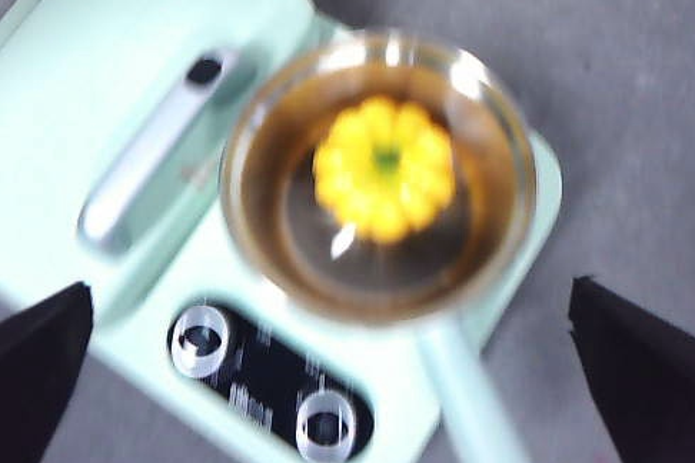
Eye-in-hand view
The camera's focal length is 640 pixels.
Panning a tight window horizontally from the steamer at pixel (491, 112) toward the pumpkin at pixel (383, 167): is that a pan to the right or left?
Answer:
left
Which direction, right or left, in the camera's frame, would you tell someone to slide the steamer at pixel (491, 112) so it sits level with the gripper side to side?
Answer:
left
